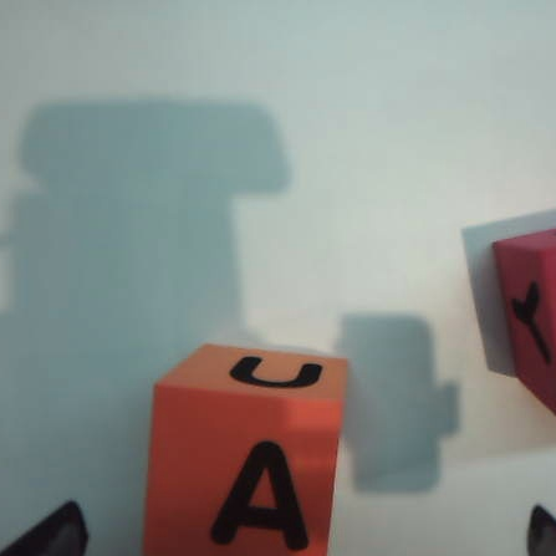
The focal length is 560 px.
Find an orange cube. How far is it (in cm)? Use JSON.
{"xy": [245, 428], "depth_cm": 15.3}
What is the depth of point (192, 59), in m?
0.19
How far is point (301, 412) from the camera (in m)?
0.15
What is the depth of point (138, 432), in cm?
20.7
